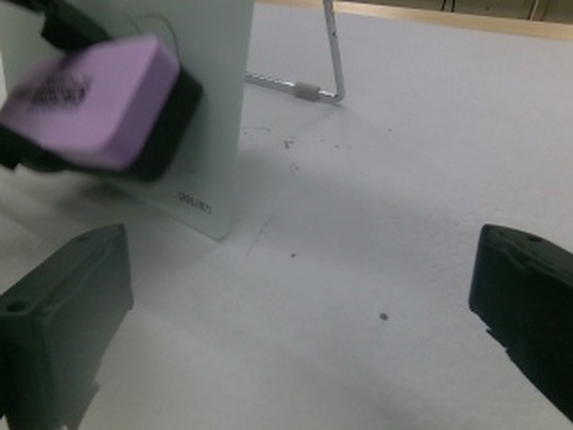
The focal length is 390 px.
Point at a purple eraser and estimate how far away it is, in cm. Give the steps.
Position in the image: (85, 104)
Edges: (59, 153), (117, 42)
Span in the image = √((117 − 59)² + (153 − 42)²) = 125 px
True span ≈ 5.1 cm
Distance = focal length × true span / span in the image = 390 × 5.1 / 125 = 15.9 cm
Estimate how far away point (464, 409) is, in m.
0.12
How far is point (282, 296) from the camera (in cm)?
15.9
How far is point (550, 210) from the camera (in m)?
0.18
